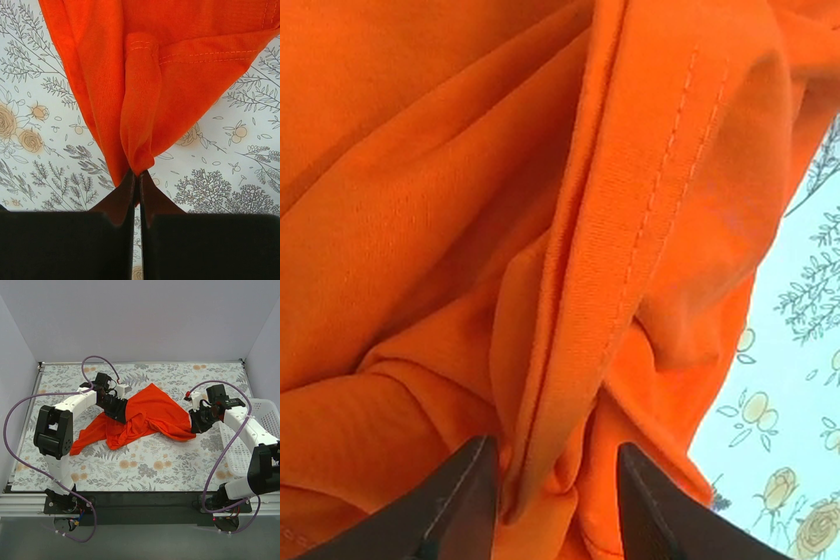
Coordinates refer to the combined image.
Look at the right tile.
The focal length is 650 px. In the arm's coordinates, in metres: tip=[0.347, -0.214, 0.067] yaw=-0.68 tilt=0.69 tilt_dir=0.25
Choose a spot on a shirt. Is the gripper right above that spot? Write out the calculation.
Shirt: at (372, 219)
Going straight down, the gripper lands at: (551, 453)
Error right in the picture ≈ -0.029 m
Error up in the picture ≈ 0.051 m
Picture right, in the arm's axes = (cos(yaw), sin(yaw)) = (cos(-0.68), sin(-0.68)) = (0.778, -0.629)
Picture up, in the arm's axes = (-sin(yaw), cos(yaw)) = (0.629, 0.778)
Move = error right × picture right + error up × picture up = -0.029 × (0.778, -0.629) + 0.051 × (0.629, 0.778) = (0.010, 0.058) m
New position = tip + move = (0.347, -0.214) + (0.010, 0.058) = (0.357, -0.156) m
Distance to move = √(0.010² + 0.058²) = 0.059 m
Lined up (within 0.02 m)? 0.059 ≥ 0.02, so no
